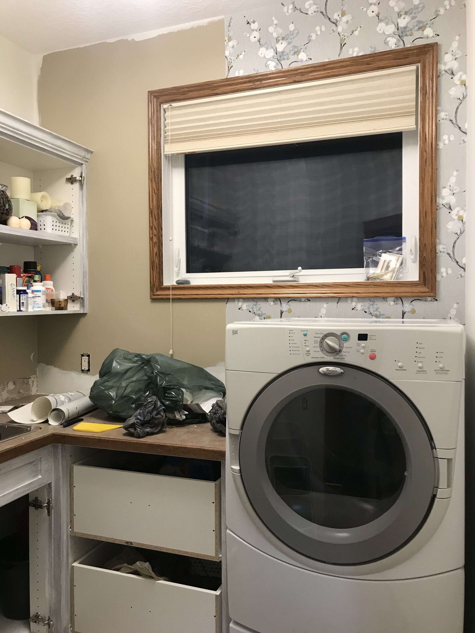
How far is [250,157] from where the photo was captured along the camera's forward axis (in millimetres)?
2076

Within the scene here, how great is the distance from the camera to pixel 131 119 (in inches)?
84.2

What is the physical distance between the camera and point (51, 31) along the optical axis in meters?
2.10

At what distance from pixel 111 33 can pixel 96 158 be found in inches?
23.0

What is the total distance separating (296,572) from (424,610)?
1.13 ft

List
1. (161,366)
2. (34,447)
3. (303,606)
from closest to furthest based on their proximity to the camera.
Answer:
(303,606) → (34,447) → (161,366)

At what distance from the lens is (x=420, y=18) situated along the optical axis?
5.66 feet

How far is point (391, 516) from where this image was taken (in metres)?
1.17

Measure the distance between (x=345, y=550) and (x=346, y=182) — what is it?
1.44 meters

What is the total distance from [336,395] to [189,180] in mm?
1390

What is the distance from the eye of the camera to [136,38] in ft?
6.96

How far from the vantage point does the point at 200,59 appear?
2.02 m

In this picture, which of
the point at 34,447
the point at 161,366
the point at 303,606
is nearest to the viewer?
the point at 303,606

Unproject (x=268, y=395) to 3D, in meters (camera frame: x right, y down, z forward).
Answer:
(0.09, 0.22, 1.26)

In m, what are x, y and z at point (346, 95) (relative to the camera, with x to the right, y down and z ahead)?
(0.45, -0.91, 1.83)

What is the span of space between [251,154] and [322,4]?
65 centimetres

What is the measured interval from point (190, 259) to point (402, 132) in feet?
3.58

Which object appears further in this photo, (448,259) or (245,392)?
(448,259)

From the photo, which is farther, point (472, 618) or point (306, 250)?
point (306, 250)

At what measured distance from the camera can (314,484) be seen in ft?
4.14

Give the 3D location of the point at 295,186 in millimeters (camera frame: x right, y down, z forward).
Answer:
(263, -592, 2010)

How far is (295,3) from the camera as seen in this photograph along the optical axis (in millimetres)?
1883
